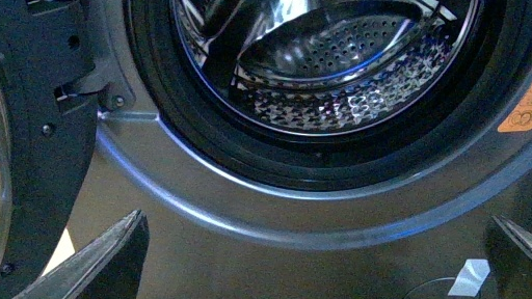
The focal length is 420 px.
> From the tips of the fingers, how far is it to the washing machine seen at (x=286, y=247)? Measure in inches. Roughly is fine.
About 17 inches
